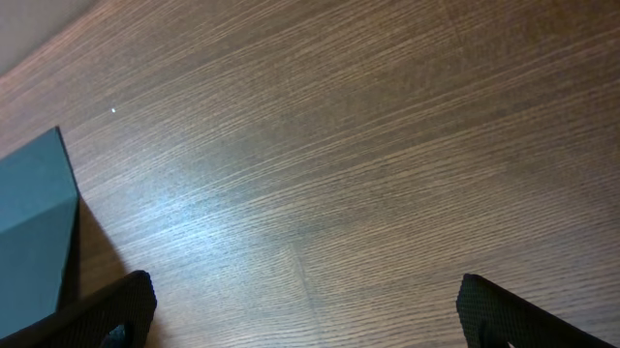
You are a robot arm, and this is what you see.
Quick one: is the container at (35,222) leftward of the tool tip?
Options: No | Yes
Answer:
Yes
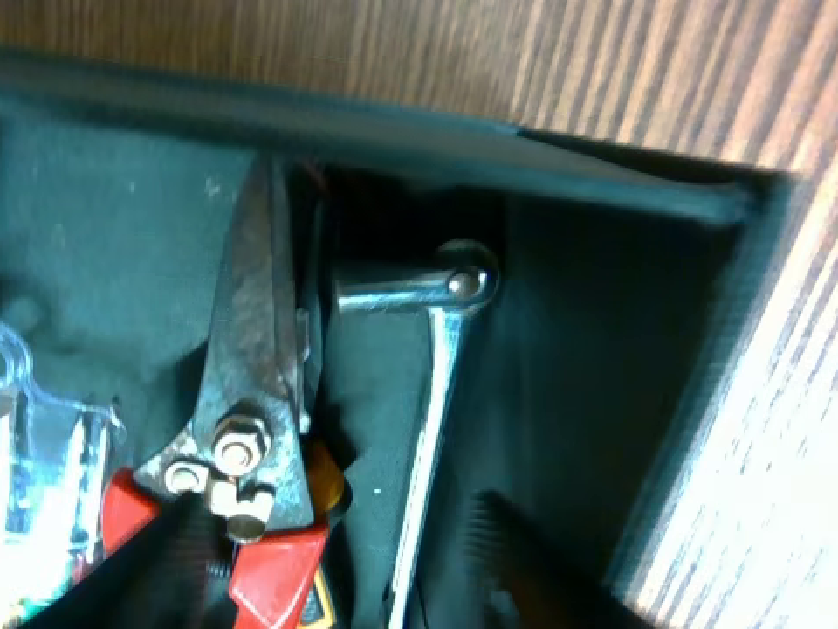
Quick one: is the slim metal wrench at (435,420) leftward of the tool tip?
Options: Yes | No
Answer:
No
